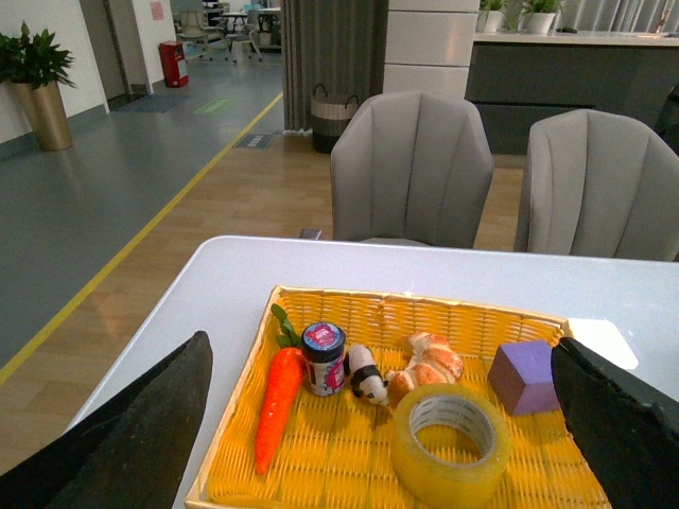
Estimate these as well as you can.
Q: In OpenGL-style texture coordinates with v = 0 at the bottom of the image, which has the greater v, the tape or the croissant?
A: the croissant
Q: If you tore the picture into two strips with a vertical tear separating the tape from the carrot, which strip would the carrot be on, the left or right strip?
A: left
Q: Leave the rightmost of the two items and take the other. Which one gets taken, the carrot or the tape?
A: the carrot
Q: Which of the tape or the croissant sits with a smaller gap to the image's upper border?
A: the croissant
